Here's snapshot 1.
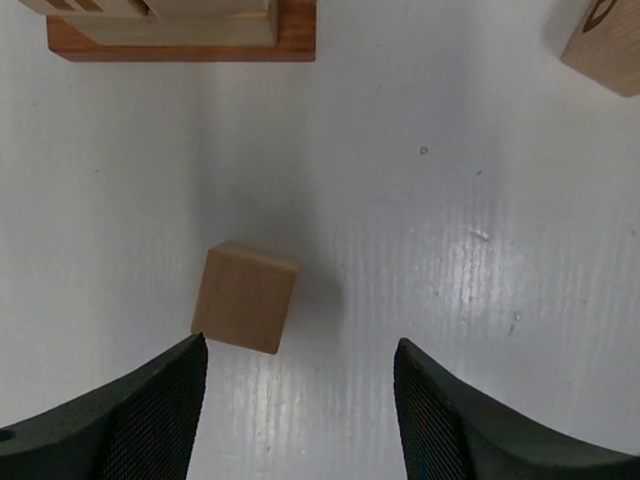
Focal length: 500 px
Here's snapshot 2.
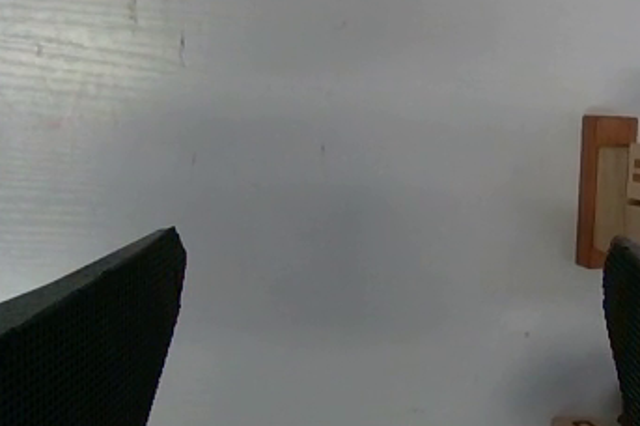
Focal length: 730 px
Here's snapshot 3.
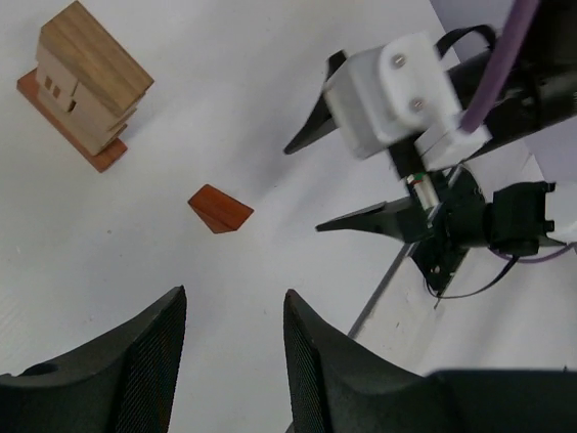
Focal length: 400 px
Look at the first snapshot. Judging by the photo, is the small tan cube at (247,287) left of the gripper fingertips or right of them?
left
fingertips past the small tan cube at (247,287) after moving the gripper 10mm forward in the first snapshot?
no
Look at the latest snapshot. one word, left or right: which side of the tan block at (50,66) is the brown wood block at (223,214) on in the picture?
right
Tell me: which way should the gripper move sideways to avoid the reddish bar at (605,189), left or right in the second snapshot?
left
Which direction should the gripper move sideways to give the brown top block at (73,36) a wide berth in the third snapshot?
right
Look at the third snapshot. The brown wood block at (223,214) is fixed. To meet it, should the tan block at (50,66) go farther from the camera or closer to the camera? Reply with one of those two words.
farther
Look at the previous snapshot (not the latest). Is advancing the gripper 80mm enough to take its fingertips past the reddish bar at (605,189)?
no
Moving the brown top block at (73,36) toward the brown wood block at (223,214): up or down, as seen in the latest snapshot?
down
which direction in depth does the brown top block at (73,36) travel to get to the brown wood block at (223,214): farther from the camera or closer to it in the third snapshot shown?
farther
